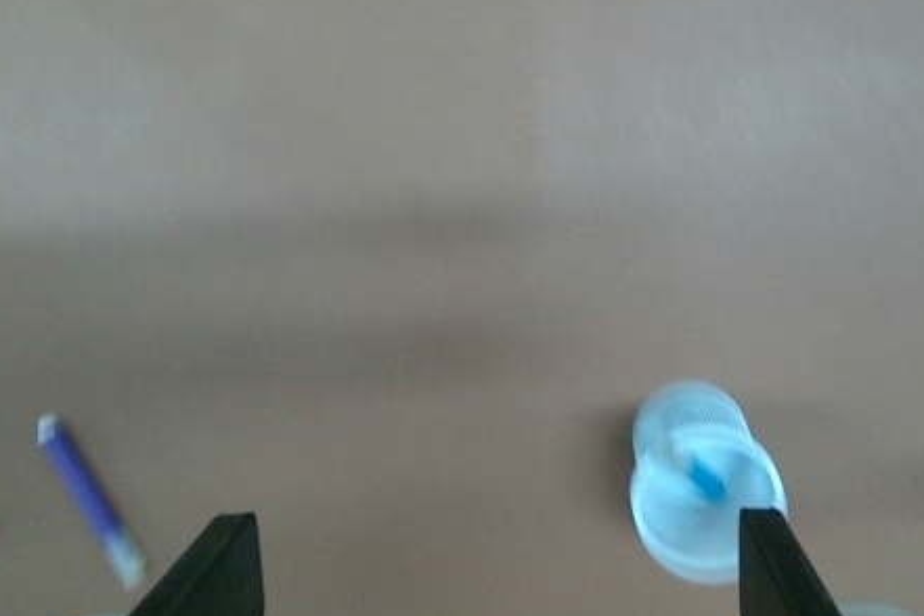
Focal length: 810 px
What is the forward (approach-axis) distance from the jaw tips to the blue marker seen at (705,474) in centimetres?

37.6 centimeters

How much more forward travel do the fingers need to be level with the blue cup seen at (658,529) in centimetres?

32.6 centimeters

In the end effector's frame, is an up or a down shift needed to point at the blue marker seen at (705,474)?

down

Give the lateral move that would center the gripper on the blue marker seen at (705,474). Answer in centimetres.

11.8 centimeters right

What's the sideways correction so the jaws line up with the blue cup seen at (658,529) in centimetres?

8.0 centimeters right

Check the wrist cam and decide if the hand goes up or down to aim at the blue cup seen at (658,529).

down

